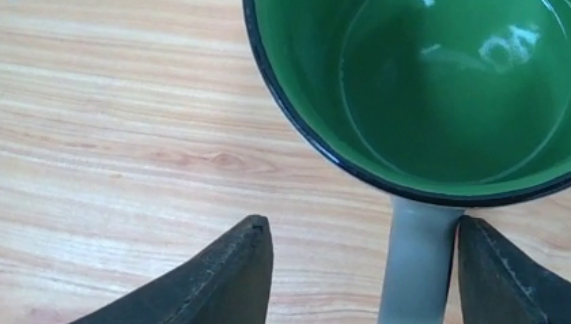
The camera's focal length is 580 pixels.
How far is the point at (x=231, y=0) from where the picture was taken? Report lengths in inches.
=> 10.0 inches
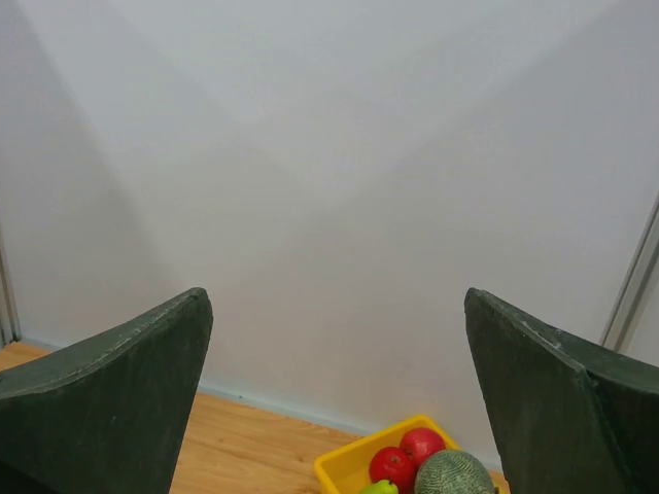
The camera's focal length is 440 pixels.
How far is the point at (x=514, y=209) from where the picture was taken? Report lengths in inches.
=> 26.3 inches
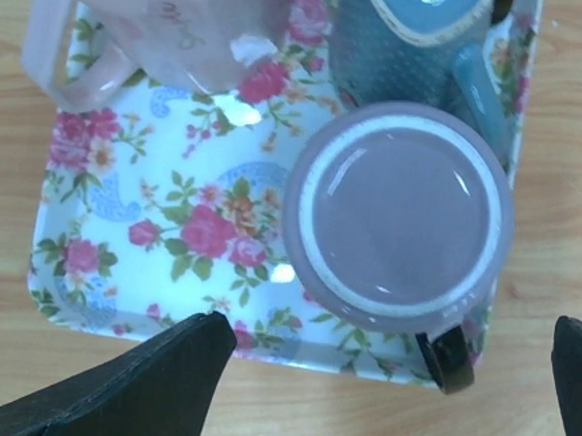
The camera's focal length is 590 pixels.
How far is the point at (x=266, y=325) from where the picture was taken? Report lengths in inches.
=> 11.2 inches
